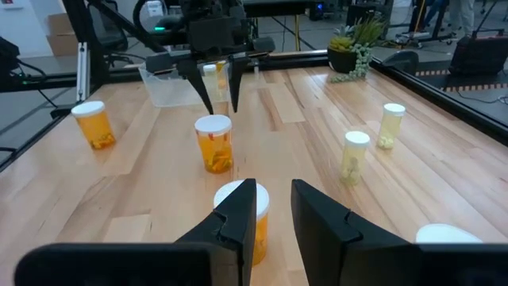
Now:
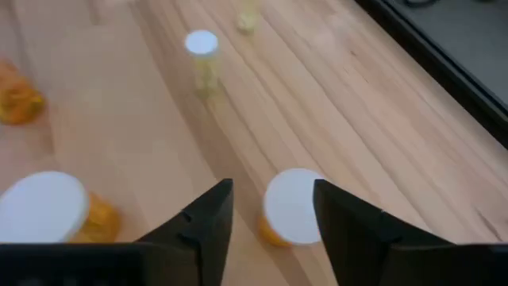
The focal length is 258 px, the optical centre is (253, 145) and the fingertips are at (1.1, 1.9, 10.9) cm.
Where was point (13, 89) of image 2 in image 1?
[220, 152]
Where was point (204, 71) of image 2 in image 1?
[350, 164]
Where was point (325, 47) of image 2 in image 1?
[467, 169]
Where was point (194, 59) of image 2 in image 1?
[346, 150]
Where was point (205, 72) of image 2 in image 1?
[351, 165]
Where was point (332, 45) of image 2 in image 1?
[474, 169]
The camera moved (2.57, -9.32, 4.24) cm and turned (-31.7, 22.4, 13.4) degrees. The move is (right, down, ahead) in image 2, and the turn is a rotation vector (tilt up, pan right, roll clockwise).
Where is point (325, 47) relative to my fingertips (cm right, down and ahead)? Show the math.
In image 1: (467, 169)
Lens distortion: small
Without the rotation = (467, 169) rotated by (31.7, -22.4, -13.4) degrees = (334, -11)
Parallax in y = -11 − 47 = -58 px
Pixels from centre = -11 − 145 = -156 px
Depth = (focal length × move down − pixels from centre × move ahead) ÷ parallax = (258 × (-9.32) − (-156) × 4.24) ÷ (-58) = (-2404.56 − (-661.44)) ÷ (-58) = -1743.12 ÷ (-58) = 30.1 cm
Right of the camera = (x − centre x) × depth ÷ focal length = (325 − 253) × 30.1 ÷ 258 = 8.4 cm
Down from the camera = (y − centre y) × depth ÷ focal length = (47 − 145) × 30.1 ÷ 258 = -11.4 cm
From the fingertips = (right, down, depth) − fingertips = (8.4, -11.4, 30.1) − (1.1, 1.9, 10.9) = (7.3, -13.3, 19.2) cm
If I closed now, would that point be between the fingertips? no
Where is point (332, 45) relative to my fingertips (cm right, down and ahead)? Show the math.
In image 1: (474, 169)
Lens distortion: small
Without the rotation = (474, 169) rotated by (31.7, -22.4, -13.4) degrees = (339, -12)
Parallax in y = -12 − 45 = -57 px
Pixels from centre = -12 − 145 = -157 px
Depth = (focal length × move down − pixels from centre × move ahead) ÷ parallax = (258 × (-9.32) − (-157) × 4.24) ÷ (-57) = (-2404.56 − (-665.68)) ÷ (-57) = -1738.88 ÷ (-57) = 30.5 cm
Right of the camera = (x − centre x) × depth ÷ focal length = (332 − 253) × 30.5 ÷ 258 = 9.3 cm
Down from the camera = (y − centre y) × depth ÷ focal length = (45 − 145) × 30.5 ÷ 258 = -11.8 cm
From the fingertips = (right, down, depth) − fingertips = (9.3, -11.8, 30.5) − (1.1, 1.9, 10.9) = (8.2, -13.7, 19.6) cm
If I closed now, would that point be between the fingertips? no
